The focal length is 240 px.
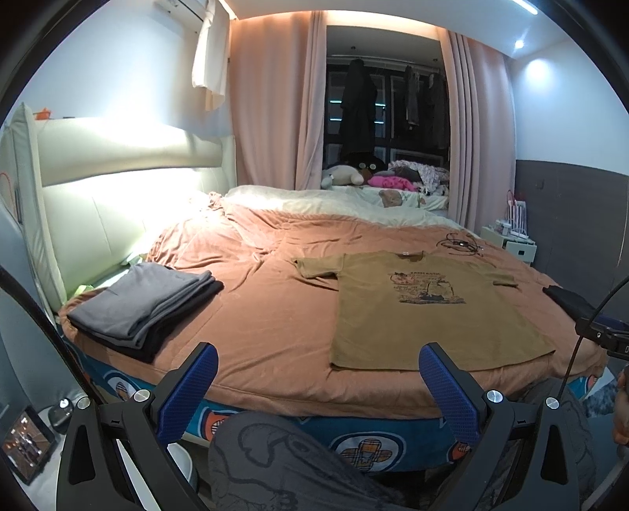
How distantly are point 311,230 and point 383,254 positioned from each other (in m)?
0.442

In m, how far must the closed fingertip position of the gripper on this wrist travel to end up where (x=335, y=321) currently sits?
0.378

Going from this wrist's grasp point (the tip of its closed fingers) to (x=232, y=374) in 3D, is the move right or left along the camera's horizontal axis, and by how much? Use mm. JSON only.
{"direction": "left", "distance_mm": 128}

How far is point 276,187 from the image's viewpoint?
1821mm

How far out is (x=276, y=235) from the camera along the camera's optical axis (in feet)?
3.827

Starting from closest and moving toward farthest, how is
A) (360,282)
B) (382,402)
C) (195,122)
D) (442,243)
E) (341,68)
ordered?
(382,402)
(360,282)
(442,243)
(195,122)
(341,68)

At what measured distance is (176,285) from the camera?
0.505 meters

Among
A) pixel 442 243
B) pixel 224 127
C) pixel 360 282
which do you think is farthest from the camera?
pixel 224 127

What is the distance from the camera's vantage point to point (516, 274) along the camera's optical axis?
73.5 centimetres

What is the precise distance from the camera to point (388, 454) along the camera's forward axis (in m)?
0.372

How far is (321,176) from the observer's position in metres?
1.814

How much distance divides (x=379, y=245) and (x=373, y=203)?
1.006m

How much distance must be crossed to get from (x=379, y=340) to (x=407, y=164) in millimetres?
1998

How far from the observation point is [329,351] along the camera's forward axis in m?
0.402

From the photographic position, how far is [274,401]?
1.058 ft

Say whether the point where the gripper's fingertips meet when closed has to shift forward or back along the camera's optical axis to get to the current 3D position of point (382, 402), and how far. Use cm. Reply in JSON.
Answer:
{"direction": "forward", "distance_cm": 19.5}

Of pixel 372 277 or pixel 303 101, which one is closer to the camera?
pixel 372 277

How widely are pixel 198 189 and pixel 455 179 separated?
1910mm

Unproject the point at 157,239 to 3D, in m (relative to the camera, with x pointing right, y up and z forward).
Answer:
(-0.600, 0.117, 0.768)

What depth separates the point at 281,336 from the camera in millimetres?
439

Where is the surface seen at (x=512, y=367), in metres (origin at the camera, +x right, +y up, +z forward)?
(0.357, -0.175, 0.303)

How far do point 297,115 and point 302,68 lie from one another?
432 millimetres

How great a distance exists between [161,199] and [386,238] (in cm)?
113.7

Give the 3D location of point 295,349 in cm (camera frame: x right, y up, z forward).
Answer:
(-3.5, -13.6, 40.2)

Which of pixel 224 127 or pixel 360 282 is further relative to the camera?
pixel 224 127

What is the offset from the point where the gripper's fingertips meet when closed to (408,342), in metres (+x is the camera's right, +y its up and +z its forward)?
(0.173, -0.100, 0.286)

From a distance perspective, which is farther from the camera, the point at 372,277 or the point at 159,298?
the point at 372,277
